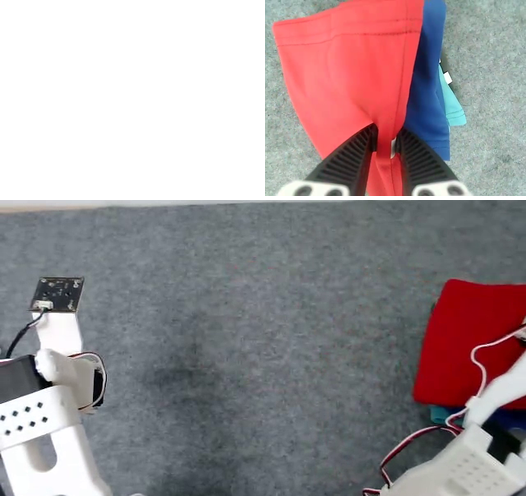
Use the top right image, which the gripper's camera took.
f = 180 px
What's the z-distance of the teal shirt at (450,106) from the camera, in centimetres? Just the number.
21.7
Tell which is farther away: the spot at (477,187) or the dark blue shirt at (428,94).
spot at (477,187)
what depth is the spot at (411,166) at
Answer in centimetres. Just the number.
9.2
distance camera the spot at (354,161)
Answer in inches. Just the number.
3.7
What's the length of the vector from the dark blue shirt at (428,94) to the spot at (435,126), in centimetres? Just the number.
3.4
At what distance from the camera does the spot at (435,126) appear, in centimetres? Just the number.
19.0
